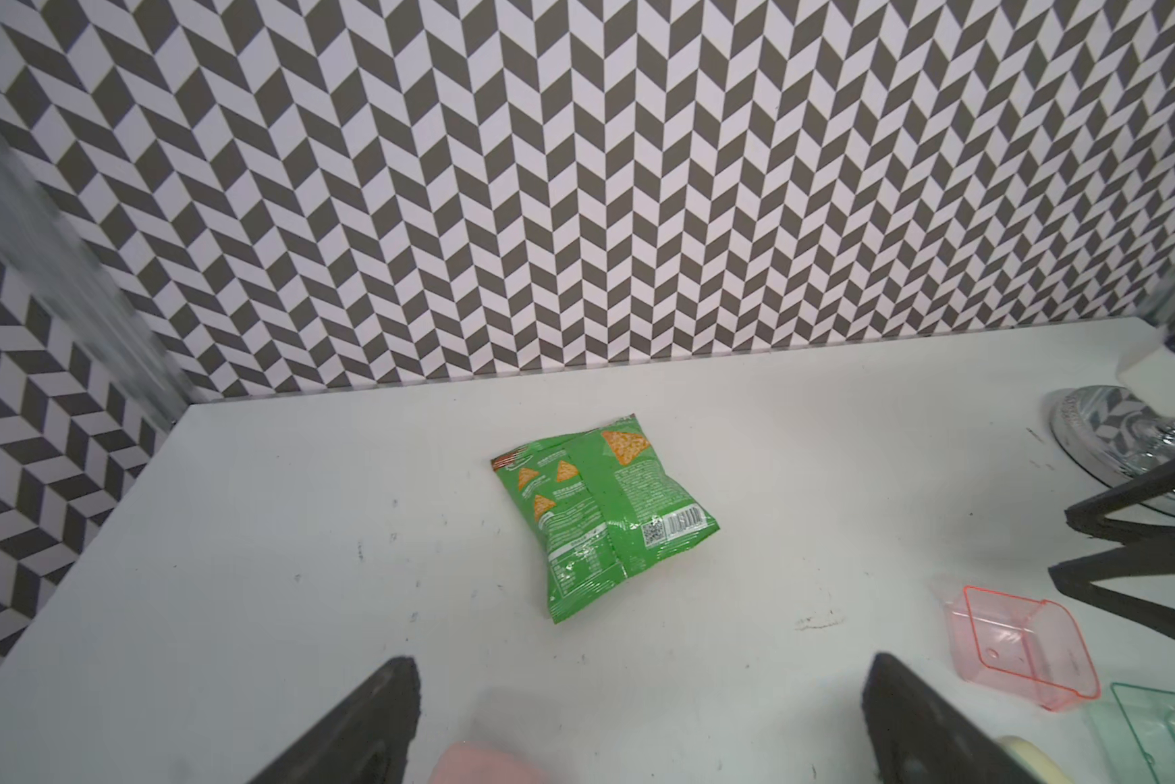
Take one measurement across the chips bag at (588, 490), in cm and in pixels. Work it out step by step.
Physical size ≈ 12.2 cm
Edges: (558, 436), (636, 574)
Apparent size = √((636 − 558)² + (574 − 436)²) = 159 px
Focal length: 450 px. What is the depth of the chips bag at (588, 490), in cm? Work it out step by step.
Distance = focal length × physical size ÷ apparent size = 450 × 12.2 ÷ 159 = 34.5 cm
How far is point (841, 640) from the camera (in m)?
0.301
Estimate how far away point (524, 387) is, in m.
0.483
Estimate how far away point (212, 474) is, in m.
0.397
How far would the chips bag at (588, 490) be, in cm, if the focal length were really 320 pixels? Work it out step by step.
Distance = focal length × physical size ÷ apparent size = 320 × 12.2 ÷ 159 = 24.6 cm
